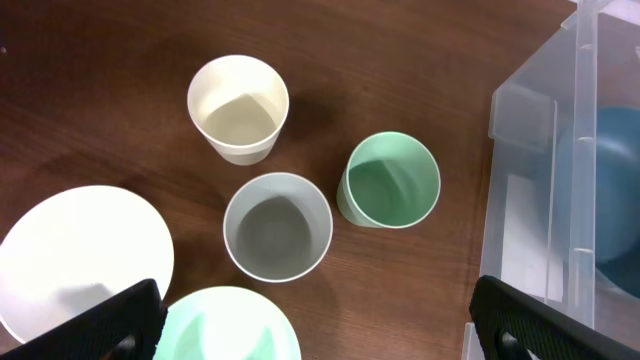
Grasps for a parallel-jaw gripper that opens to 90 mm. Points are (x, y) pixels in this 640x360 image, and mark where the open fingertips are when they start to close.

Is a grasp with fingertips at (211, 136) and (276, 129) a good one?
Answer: No

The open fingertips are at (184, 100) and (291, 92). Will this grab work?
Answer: Yes

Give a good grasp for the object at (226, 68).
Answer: [[195, 139], [291, 126]]

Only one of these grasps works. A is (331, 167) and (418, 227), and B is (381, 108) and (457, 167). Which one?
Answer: A

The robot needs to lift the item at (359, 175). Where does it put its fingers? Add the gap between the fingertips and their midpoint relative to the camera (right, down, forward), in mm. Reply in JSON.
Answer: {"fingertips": [[338, 163], [391, 236]], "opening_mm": 90, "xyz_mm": [44, 18, 328]}

